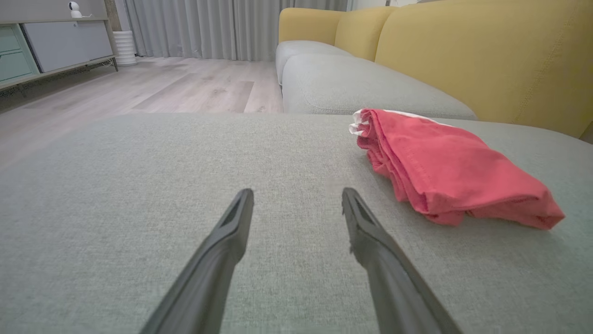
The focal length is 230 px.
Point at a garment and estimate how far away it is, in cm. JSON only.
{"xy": [444, 167], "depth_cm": 18.8}
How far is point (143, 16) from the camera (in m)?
2.908
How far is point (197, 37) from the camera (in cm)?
312.8
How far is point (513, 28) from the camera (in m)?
0.606
